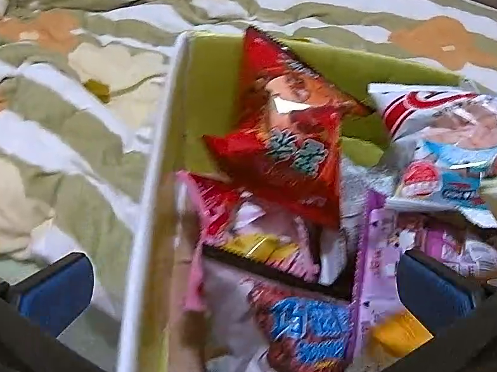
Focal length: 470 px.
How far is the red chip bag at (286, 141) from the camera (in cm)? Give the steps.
Physical span ≈ 9.3 cm
Edge pixels: (263, 200), (315, 71)
Span in pixels = sqrt((315 - 263)^2 + (200 - 71)^2) = 139 px
Distance = focal length * physical span / span in pixels = 470 * 9.3 / 139 = 31.4 cm
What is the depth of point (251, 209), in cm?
28.9
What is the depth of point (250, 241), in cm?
27.3
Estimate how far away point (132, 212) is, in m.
0.553
